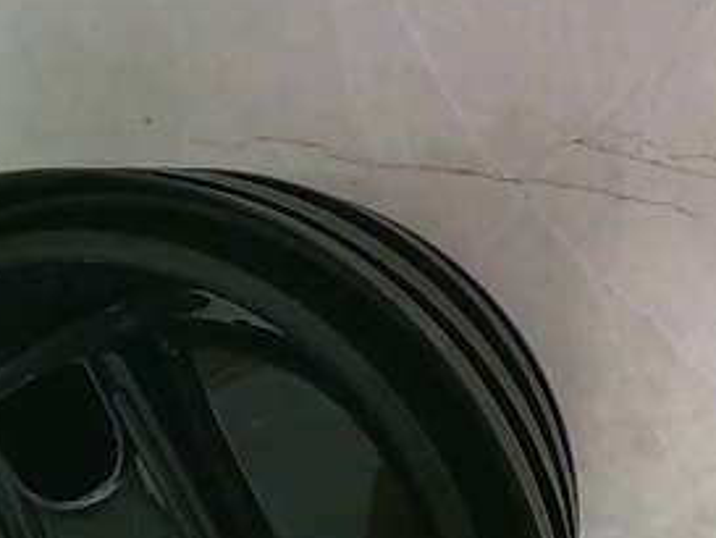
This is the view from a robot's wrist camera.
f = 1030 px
what depth is the point at (559, 161) at
Report lengths in millimeters.

148 millimetres

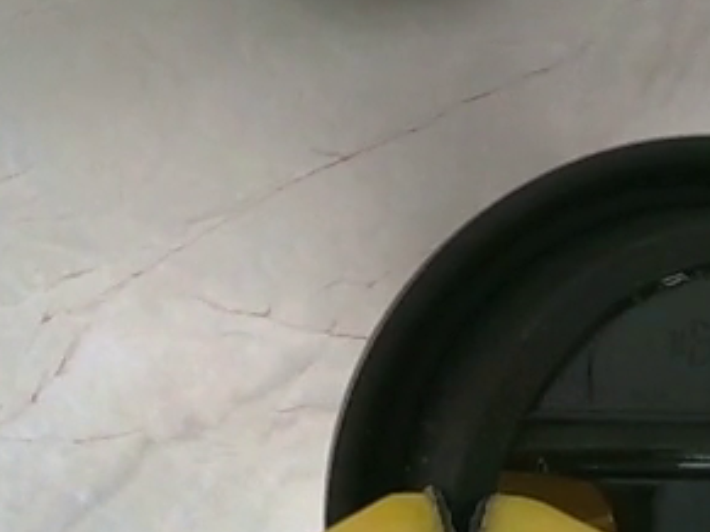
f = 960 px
what depth is the point at (79, 89) at
Report lengths in millimeters.

220 millimetres

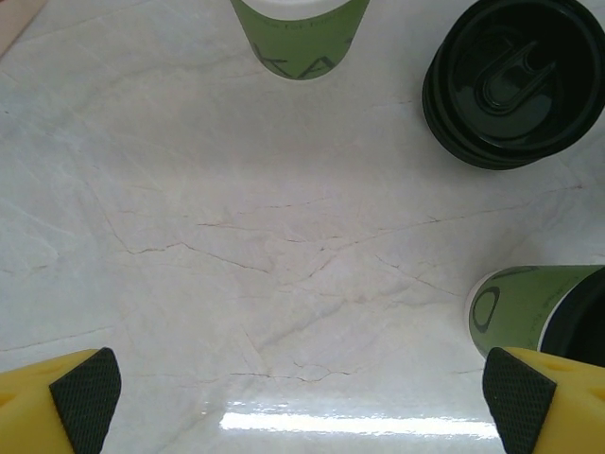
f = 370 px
what depth is the point at (62, 41) at
Report lengths in millimeters.

247 millimetres

